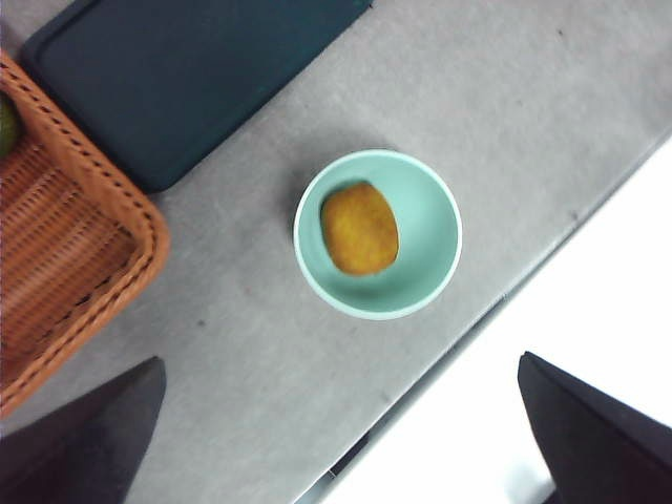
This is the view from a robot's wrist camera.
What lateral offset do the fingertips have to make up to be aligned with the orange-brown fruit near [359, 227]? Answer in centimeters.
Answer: Right: 1.0 centimetres
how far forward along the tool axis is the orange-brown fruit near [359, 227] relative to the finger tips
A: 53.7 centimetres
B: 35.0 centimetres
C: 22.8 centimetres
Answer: C
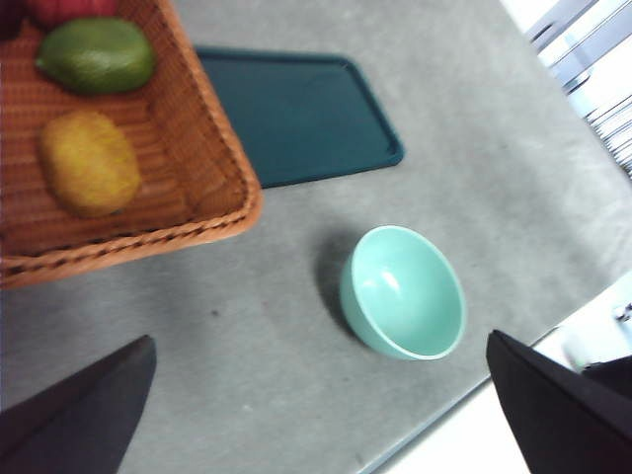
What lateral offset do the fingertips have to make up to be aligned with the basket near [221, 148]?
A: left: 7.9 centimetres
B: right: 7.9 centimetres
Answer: A
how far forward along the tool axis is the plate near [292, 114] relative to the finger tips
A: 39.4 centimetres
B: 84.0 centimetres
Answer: A
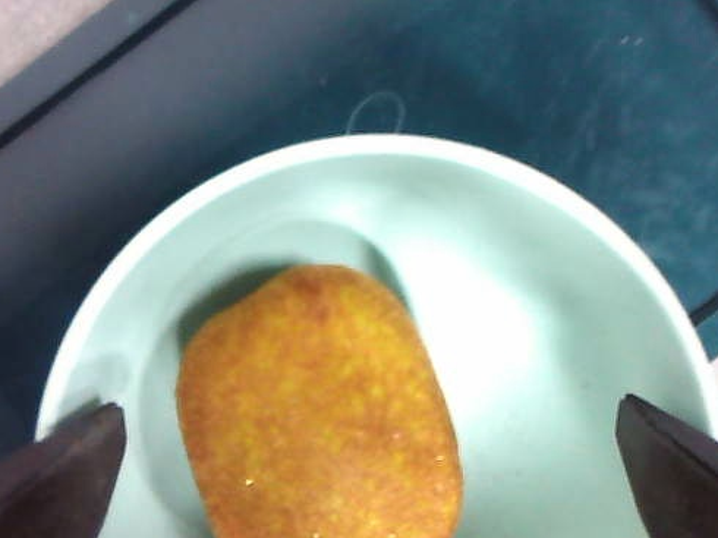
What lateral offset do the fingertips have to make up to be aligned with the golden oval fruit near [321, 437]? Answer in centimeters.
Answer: Left: 1.1 centimetres
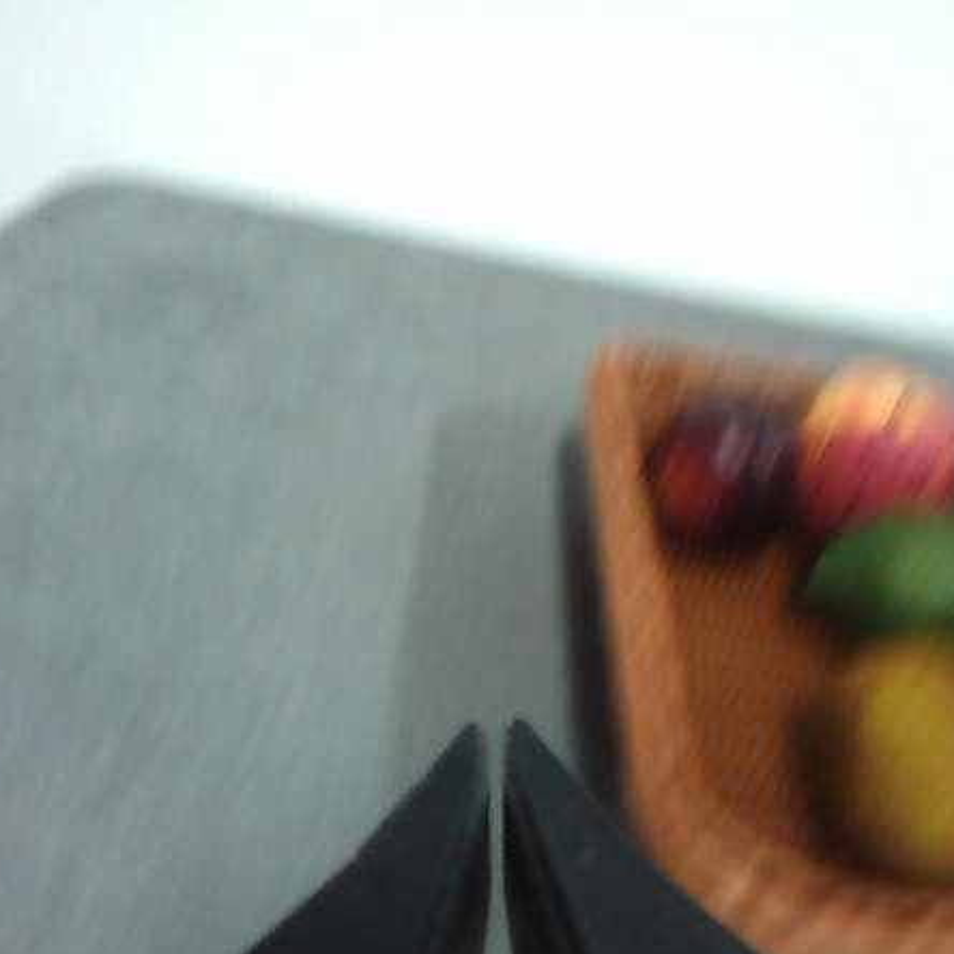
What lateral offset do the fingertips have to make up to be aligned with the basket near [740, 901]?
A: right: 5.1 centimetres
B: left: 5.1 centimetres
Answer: A
